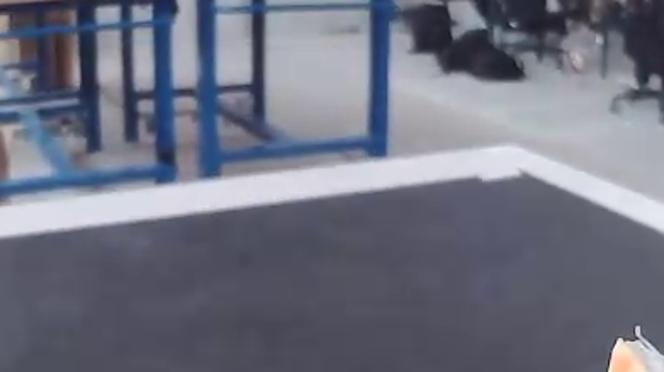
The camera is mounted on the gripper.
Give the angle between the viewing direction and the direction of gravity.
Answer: 75°
